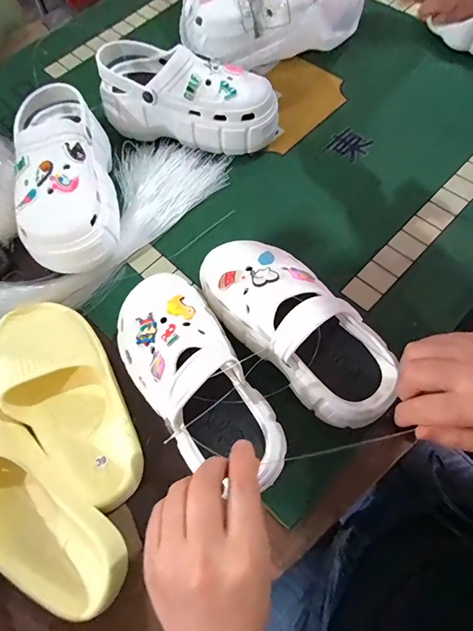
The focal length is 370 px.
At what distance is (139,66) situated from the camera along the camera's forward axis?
0.547 m

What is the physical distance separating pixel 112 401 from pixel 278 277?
0.221 m

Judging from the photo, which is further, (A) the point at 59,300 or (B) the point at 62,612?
(A) the point at 59,300

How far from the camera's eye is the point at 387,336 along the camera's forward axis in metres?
0.426

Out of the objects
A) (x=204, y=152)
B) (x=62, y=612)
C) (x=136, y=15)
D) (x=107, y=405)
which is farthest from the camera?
(x=136, y=15)

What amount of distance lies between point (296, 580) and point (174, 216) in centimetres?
48.1

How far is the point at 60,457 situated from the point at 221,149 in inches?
17.68

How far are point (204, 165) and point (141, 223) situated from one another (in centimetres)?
12.8

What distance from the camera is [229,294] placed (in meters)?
0.369

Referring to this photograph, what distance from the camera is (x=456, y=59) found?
597 mm

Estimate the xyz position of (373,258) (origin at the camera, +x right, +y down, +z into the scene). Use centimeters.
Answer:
(17.1, -7.1, 46.6)

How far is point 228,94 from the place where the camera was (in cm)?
48.4

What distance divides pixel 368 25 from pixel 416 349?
0.633 metres

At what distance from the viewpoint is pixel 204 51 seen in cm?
59.3

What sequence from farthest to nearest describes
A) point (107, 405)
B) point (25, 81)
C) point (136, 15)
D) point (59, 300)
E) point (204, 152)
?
point (136, 15) > point (25, 81) > point (204, 152) > point (59, 300) > point (107, 405)

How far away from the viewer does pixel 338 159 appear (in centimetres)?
53.9

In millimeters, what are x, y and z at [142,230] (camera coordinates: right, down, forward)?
(-126, -114, 502)

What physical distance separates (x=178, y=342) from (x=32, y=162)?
28.5 cm

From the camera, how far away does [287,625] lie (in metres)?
0.405

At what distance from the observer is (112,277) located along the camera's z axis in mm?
477

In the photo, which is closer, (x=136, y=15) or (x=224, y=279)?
(x=224, y=279)

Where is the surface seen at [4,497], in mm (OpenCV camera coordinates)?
(-221, 173, 355)

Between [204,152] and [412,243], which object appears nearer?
[412,243]
